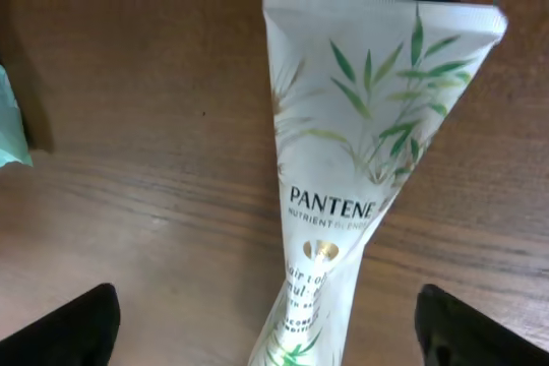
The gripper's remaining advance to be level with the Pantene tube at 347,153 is 1in.
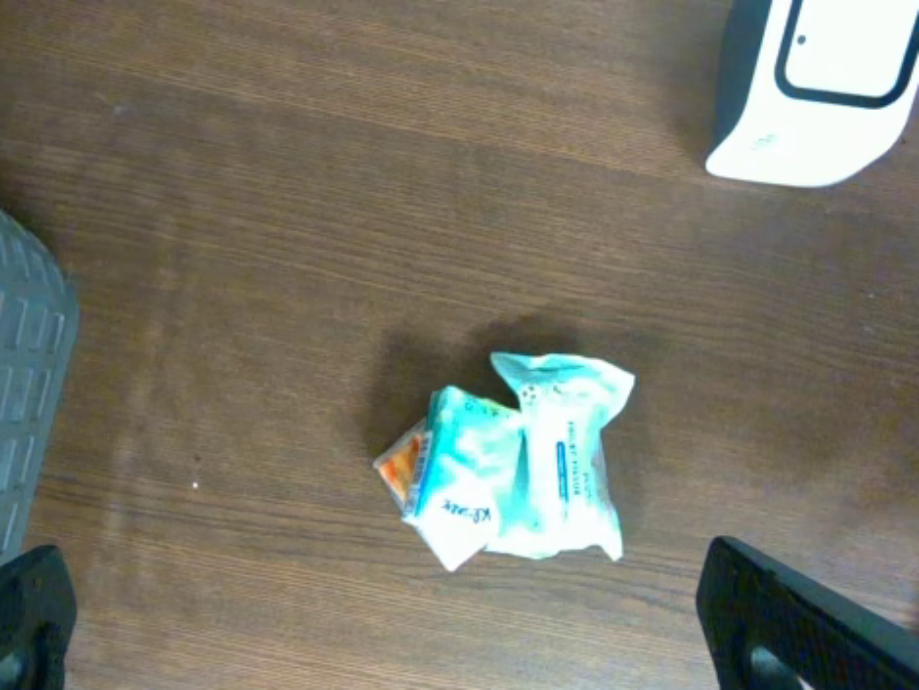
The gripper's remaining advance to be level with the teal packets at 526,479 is 8in.
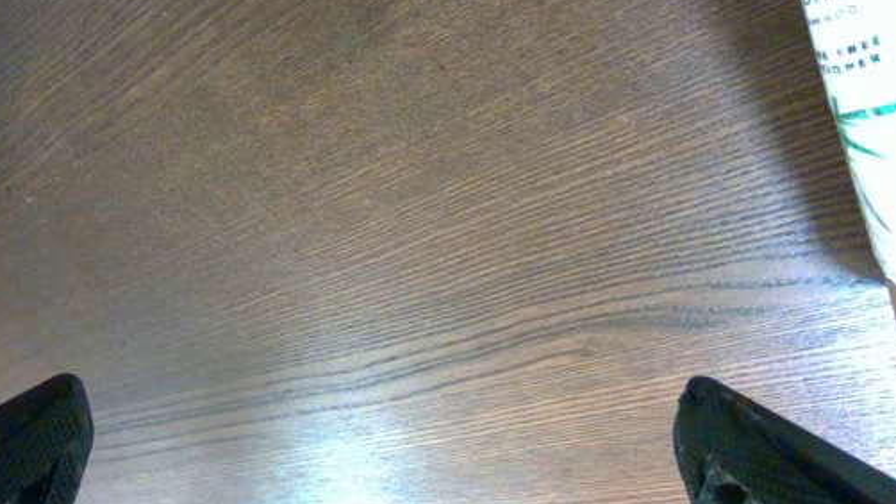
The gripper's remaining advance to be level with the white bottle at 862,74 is 2in.
